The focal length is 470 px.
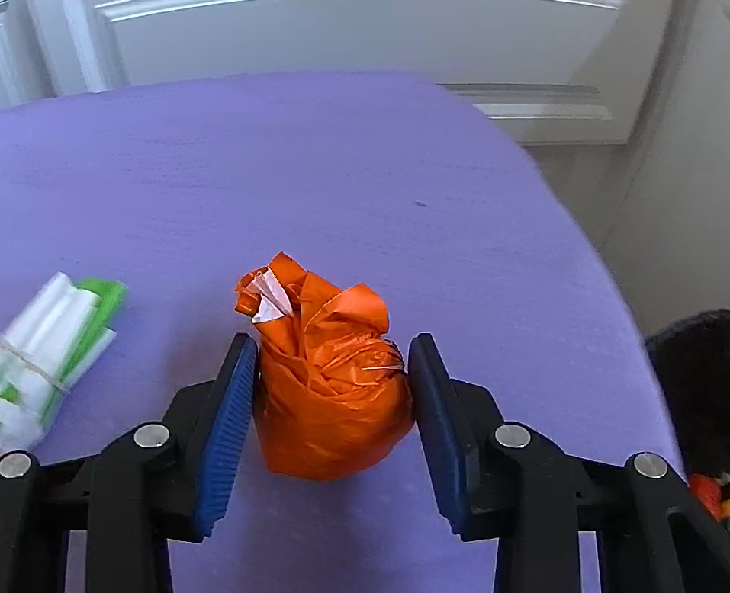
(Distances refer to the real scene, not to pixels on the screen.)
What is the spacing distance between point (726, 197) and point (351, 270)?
563 mm

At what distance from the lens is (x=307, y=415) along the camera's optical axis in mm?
104

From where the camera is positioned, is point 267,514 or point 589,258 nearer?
point 267,514

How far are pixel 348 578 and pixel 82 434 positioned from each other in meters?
0.096

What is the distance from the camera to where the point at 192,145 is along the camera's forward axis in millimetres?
230

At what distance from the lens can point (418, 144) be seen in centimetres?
23.6

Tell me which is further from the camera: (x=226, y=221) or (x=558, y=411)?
(x=226, y=221)

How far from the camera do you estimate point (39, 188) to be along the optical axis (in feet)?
0.684

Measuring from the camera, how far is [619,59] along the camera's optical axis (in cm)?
49.7

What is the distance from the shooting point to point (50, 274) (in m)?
0.174

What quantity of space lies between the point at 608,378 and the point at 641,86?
0.583 metres

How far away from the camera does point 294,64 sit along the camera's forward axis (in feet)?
1.494

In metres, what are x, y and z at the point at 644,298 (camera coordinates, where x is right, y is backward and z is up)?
(0.463, -0.682, -0.018)

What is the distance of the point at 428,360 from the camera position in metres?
0.108

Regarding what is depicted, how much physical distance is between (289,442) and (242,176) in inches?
5.76

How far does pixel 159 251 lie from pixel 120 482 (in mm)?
138

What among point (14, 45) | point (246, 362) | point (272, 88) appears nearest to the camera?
point (246, 362)

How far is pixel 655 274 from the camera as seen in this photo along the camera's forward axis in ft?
2.115

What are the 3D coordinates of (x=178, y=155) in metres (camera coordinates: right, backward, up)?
(-0.098, -0.225, 0.072)

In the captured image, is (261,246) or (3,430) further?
(261,246)

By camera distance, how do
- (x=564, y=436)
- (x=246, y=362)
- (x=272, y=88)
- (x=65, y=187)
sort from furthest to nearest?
(x=272, y=88), (x=65, y=187), (x=564, y=436), (x=246, y=362)

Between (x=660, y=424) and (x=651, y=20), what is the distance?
57.0 cm

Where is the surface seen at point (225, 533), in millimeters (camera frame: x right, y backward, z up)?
(-38, -119, -69)
